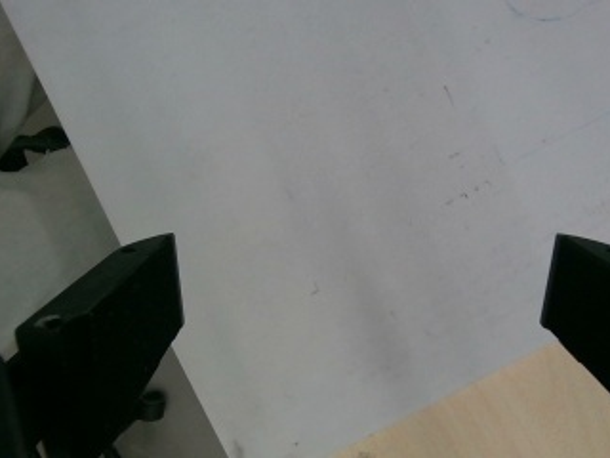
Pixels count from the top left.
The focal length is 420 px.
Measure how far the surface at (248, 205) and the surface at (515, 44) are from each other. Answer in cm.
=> 20.8cm
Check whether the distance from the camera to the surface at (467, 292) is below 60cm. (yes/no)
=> yes
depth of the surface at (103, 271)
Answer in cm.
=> 7.8cm
